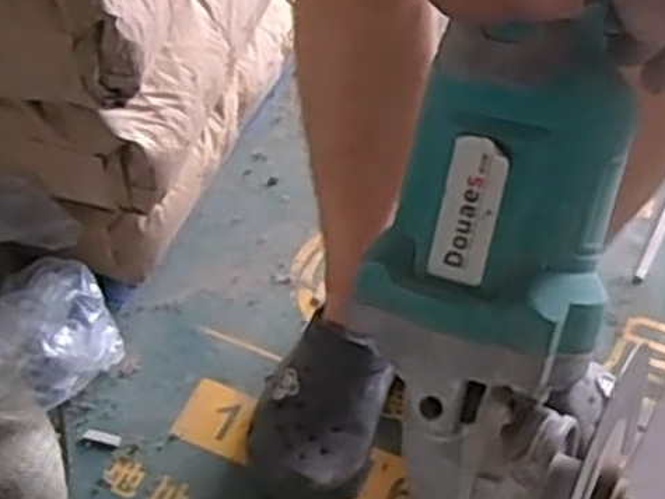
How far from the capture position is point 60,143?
2.608 feet

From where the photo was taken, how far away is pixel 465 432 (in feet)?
0.911

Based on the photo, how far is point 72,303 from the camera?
0.815 metres

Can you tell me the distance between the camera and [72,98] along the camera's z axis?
758mm

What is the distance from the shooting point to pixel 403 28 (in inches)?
25.53

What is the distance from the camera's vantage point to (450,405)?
0.894 feet

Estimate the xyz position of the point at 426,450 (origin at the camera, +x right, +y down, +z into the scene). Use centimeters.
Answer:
(2.8, 6.2, 28.4)

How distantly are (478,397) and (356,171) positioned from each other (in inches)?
17.32

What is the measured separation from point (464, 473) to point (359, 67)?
1.376ft

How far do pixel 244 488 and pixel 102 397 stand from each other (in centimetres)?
17.3

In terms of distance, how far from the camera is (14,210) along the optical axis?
0.821 metres

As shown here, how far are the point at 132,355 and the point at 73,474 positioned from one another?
0.137 metres

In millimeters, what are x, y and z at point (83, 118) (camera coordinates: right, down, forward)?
(-210, -108, 781)

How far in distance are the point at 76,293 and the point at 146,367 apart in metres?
0.123

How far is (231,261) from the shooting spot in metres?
0.973

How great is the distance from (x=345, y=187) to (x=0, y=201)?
31.7 cm

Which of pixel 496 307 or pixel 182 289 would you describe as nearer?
pixel 496 307

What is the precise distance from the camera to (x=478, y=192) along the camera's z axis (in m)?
0.270

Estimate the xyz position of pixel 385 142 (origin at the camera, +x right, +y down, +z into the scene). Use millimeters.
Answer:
(37, -76, 685)
